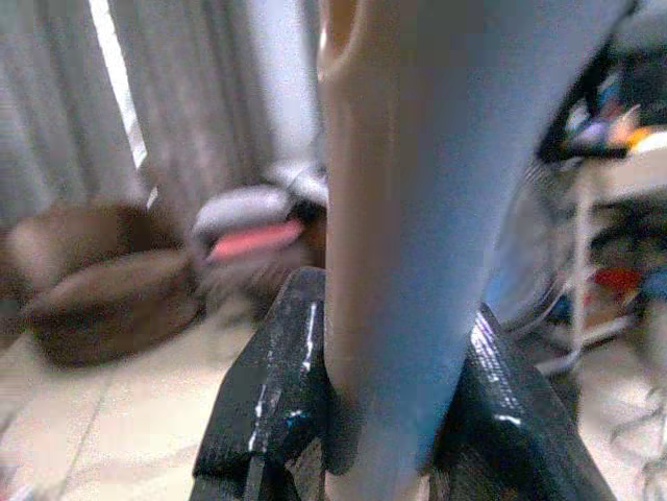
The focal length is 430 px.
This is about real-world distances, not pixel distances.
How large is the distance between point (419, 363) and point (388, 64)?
37 mm

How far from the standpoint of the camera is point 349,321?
0.184 feet

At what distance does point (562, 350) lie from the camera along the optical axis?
36.30 inches

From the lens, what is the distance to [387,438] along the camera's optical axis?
0.06m

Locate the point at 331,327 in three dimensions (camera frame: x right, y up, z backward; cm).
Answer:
(-0.1, -1.1, -6.0)

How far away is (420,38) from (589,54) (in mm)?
23

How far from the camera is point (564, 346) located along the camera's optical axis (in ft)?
3.04

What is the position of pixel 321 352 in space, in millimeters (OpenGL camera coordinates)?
(-2, -15, -61)

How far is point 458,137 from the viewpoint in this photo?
1.96 inches

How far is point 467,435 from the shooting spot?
56 millimetres

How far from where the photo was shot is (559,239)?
89.7 cm

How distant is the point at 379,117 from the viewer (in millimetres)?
50

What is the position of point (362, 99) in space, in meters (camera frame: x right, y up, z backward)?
(0.003, 0.018, -0.051)

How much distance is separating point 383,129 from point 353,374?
33 millimetres

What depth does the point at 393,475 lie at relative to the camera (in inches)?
2.66
